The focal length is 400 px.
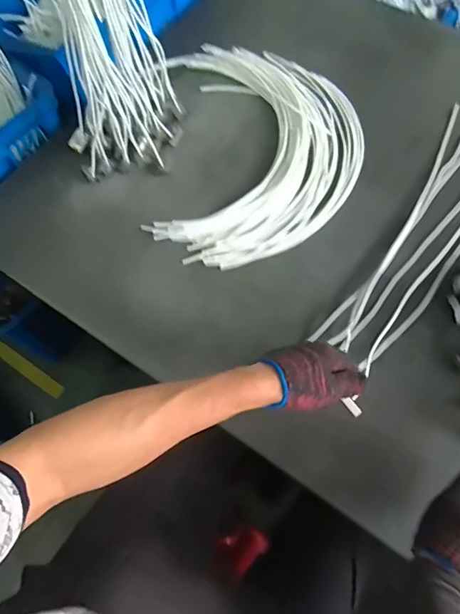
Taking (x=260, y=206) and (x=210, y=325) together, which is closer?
(x=210, y=325)

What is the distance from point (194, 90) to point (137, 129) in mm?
178

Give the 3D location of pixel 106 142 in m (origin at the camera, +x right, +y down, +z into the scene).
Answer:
(-0.224, -0.298, 0.735)

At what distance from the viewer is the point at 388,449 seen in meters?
0.647

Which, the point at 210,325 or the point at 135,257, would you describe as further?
the point at 135,257

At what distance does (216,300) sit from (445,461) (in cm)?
40.2

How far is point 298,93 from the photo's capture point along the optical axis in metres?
0.766

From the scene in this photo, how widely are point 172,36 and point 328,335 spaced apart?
3.277 ft

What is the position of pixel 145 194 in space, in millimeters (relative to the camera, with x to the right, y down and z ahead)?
(-153, -204, 732)

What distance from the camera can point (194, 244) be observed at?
2.261 feet

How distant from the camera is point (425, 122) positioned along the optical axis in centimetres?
75.1

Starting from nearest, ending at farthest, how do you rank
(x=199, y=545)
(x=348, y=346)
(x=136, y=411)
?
(x=136, y=411)
(x=348, y=346)
(x=199, y=545)

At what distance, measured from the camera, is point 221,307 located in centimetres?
62.9

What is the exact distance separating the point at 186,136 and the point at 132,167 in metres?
0.122

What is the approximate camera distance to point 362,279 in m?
0.654

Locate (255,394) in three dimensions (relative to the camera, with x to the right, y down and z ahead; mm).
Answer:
(26, 89, 413)

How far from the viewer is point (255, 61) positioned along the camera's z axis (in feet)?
2.600

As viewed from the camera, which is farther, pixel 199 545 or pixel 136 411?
pixel 199 545

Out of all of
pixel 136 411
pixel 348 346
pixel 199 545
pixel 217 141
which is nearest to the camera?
pixel 136 411

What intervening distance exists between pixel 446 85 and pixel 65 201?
0.752 m

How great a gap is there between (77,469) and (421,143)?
0.757 meters

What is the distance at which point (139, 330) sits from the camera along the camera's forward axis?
2.185ft

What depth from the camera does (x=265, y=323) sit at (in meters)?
0.623
